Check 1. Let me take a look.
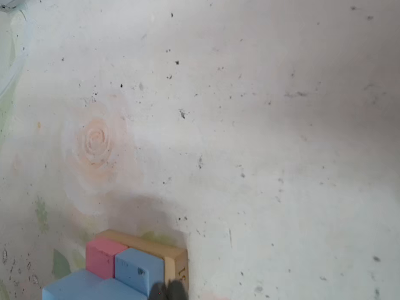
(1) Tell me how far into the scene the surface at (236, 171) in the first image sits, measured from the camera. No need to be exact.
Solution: 0.17 metres
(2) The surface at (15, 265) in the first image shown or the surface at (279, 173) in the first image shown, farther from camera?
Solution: the surface at (15, 265) in the first image shown
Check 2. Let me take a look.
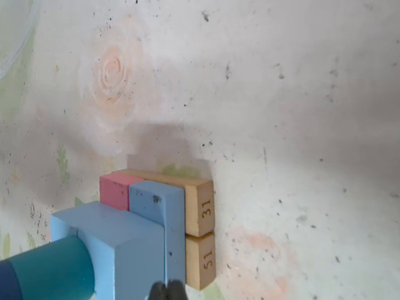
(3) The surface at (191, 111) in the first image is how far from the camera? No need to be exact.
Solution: 0.18 metres
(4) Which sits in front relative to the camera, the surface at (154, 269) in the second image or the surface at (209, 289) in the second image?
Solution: the surface at (154, 269) in the second image
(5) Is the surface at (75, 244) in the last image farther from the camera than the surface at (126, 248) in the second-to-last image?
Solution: no
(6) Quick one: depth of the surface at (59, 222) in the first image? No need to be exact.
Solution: 0.26 metres
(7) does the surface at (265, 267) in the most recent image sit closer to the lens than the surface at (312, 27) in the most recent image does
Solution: no
